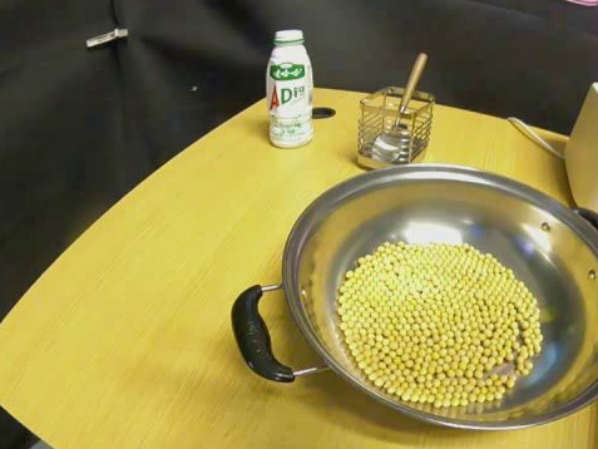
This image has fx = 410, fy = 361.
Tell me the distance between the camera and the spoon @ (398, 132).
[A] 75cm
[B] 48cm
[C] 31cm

B

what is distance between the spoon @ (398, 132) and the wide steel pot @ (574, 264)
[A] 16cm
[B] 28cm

B

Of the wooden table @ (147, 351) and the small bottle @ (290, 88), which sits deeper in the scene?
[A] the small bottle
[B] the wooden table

A

